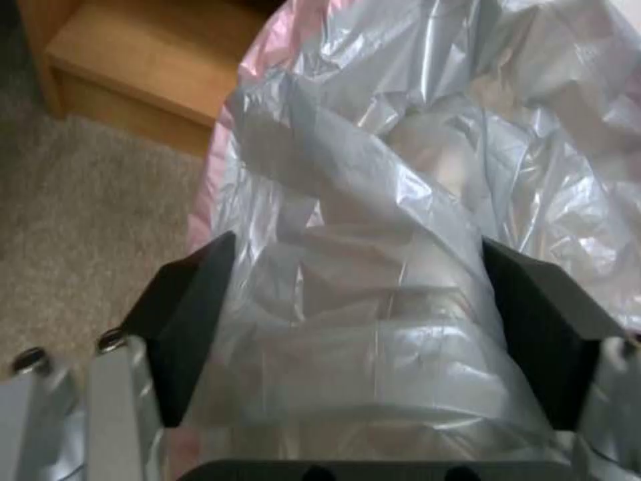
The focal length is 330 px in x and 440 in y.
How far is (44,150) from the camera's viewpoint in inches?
13.85

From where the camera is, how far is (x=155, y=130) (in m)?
0.389

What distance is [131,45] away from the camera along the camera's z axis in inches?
14.63

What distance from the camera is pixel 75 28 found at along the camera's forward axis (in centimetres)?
35.4

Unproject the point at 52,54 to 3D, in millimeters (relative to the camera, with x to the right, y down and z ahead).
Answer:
(-275, -143, 331)

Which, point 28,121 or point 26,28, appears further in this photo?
point 28,121

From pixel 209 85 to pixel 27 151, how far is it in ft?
0.650

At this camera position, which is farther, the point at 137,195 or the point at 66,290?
the point at 137,195

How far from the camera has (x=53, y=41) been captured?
1.102 ft

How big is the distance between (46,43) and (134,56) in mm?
78

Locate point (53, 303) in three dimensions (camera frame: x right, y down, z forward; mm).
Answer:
(-250, 44, 301)

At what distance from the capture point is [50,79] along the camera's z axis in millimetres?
344

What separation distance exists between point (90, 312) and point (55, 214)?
0.305ft

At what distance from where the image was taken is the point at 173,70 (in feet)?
1.243

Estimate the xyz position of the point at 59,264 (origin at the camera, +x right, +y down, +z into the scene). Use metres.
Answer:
(-0.256, 0.018, 0.316)

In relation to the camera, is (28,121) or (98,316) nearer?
(98,316)

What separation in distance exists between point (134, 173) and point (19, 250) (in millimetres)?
120

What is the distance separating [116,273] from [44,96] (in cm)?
19.2

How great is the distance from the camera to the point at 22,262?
1.001ft

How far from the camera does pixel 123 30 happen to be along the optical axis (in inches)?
14.79

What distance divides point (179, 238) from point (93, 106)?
0.153m
